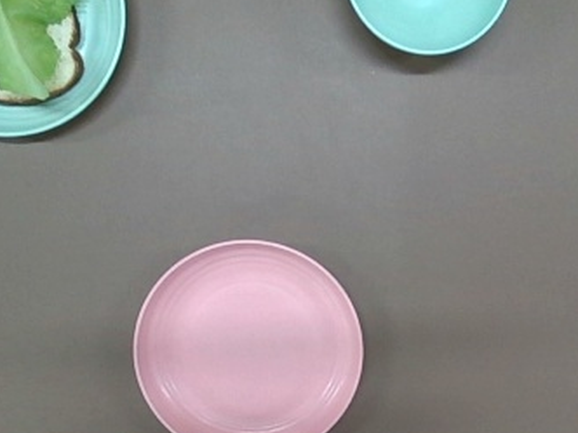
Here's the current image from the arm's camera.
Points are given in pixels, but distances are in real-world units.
What distance separates the spot at [188, 86] from the spot at [540, 266]? Round it.
35cm
how far is it the spot at [387, 360] to the spot at [23, 134]
Round it.
36cm
From this vantage point, how far off is the spot at [23, 134]? Round it.
58cm
Tell me how far into the scene the spot at [387, 360] sits, measured from the camera. Round it.
60cm
Quick one: depth of the spot at [542, 293]? Round it.
60cm
The spot at [540, 266] closer than 30cm to the lens? Answer yes or no.
no
How distant is the spot at [23, 223] from the spot at [564, 247]? Round it.
48cm
